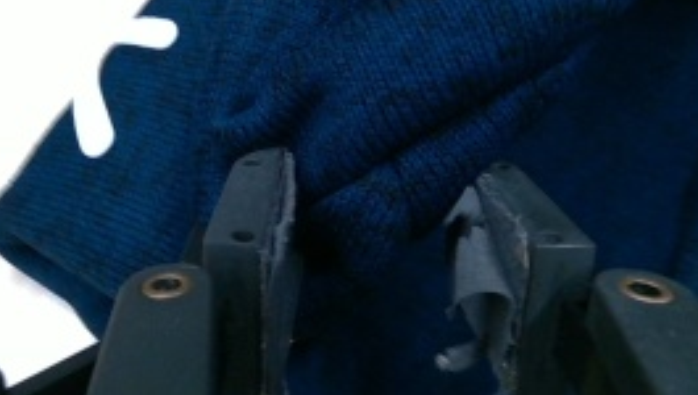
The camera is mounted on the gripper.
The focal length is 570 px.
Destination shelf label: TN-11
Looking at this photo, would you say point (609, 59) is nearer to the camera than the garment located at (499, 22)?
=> No
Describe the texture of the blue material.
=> It has a ribbed knit texture with fine lines and darker flecks.
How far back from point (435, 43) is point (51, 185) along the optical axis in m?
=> Approximately 0.032 m.
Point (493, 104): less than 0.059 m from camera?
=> No
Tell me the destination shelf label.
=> The destination shelf label is TN-11.
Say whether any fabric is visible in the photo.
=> Yes, there is fabric in the photo.
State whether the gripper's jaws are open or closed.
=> Open, with a gap between them.
